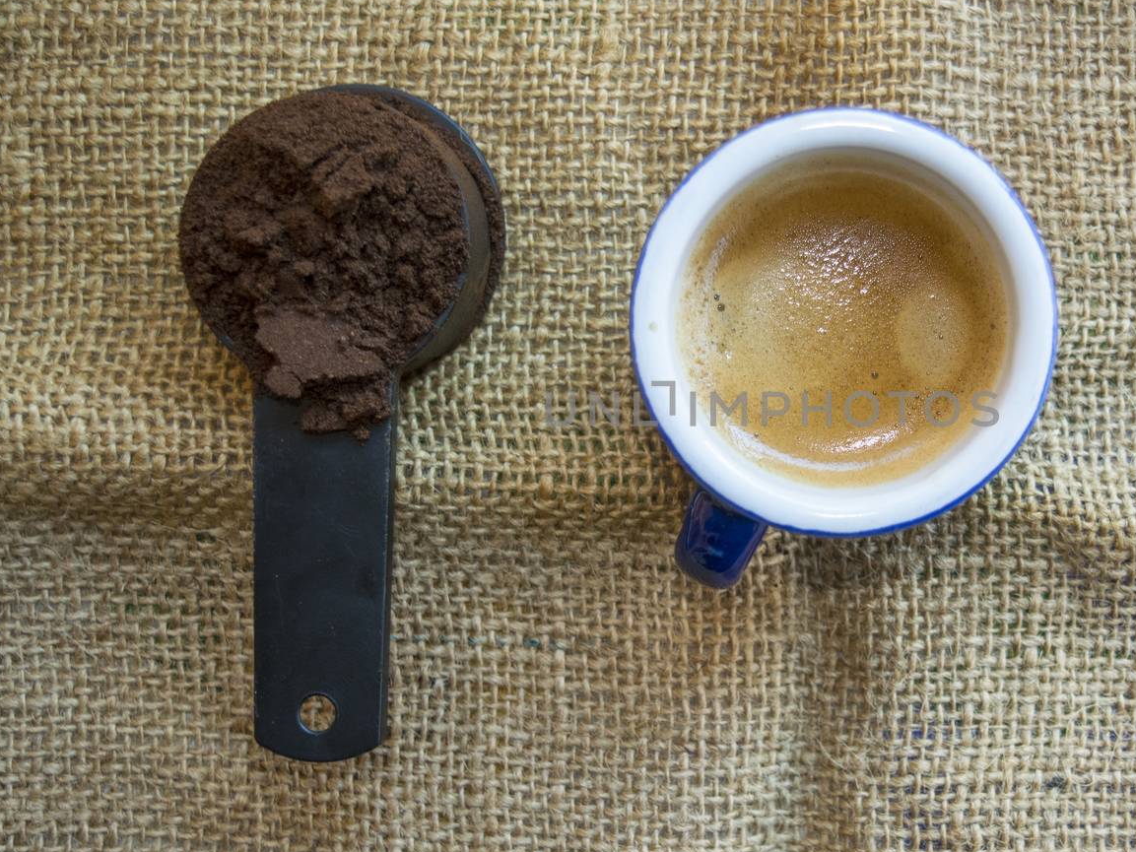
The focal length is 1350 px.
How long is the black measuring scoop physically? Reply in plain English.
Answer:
The physical length of the black measuring scoop comes to roughly 10.4 centimetres.
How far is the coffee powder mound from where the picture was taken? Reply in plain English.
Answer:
The distance from the camera to the coffee powder mound is 21.0 centimetres.
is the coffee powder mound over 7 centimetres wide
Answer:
no
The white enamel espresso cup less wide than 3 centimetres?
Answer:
no
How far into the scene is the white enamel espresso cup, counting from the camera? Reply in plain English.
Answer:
The image puts the white enamel espresso cup at a depth of 20.2 centimetres.
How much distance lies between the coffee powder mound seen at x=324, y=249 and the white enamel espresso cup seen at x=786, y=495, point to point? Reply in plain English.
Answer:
Going straight from the coffee powder mound seen at x=324, y=249 to the white enamel espresso cup seen at x=786, y=495 covers 8.1 centimetres.
